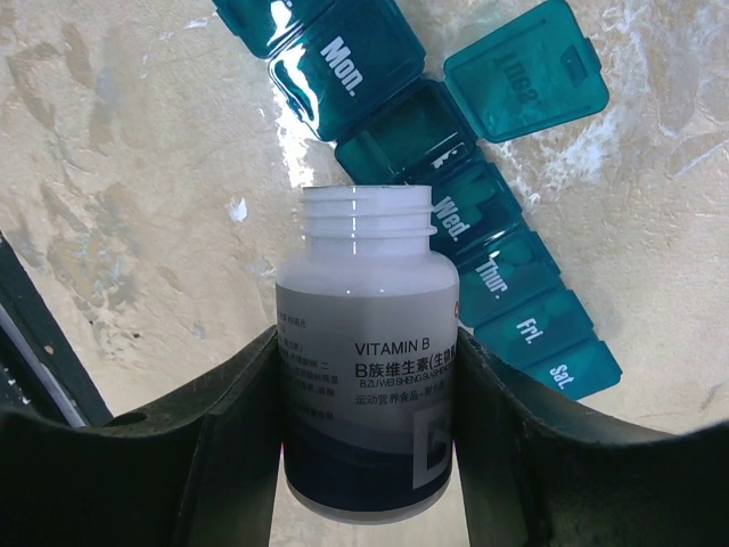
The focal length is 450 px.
The white vitamin bottle measures 4 cm across.
The distance between the camera and the white vitamin bottle comes out to 10 cm.
The true length of the white vitamin bottle, not its pixel size, is 8 cm.
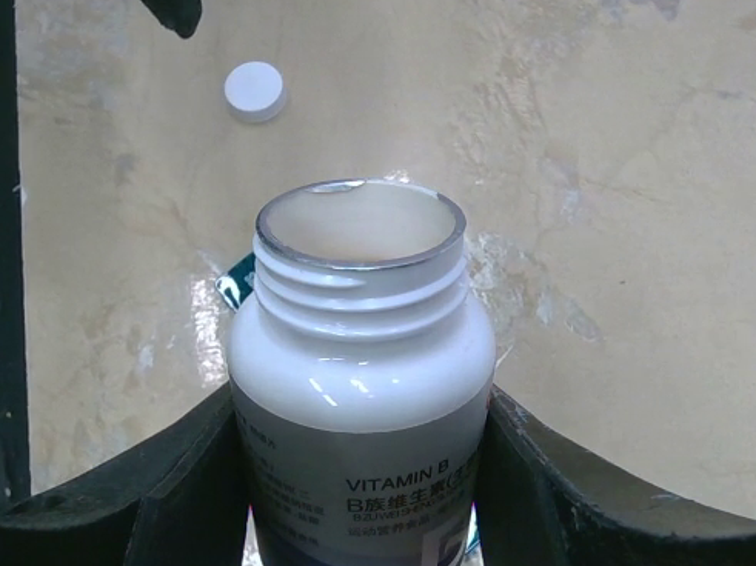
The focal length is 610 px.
The white cap measures 4 cm across.
The distance between the camera and the white vitamin bottle comes out to 10 cm.
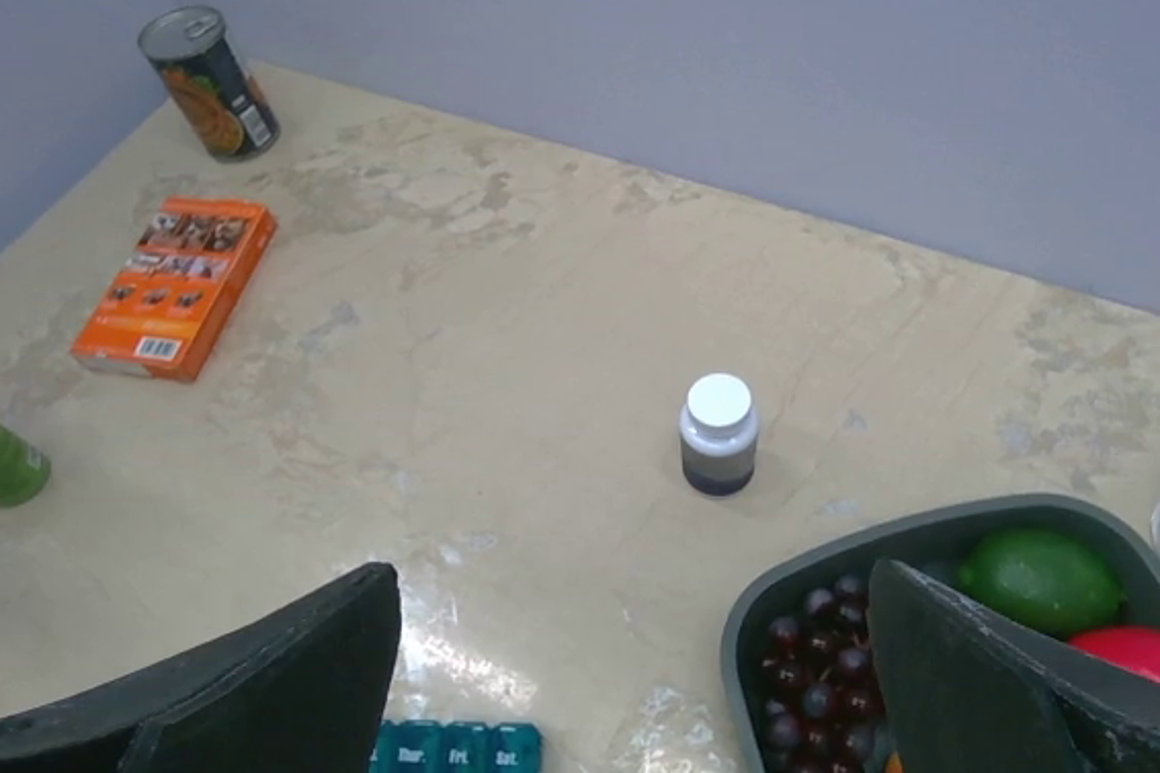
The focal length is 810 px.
The distance between the camera and the white cap comes out to 49 cm.
